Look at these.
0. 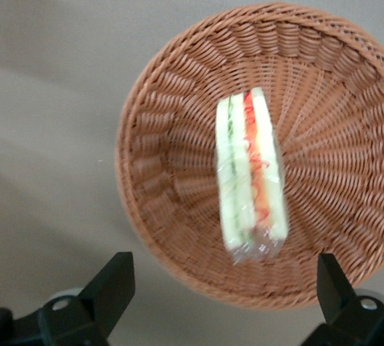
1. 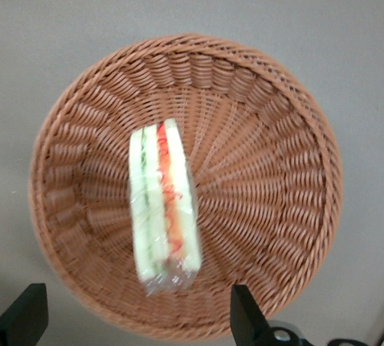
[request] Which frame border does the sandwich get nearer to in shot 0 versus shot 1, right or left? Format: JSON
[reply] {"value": "right"}
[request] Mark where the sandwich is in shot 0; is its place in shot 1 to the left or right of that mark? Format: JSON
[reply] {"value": "left"}
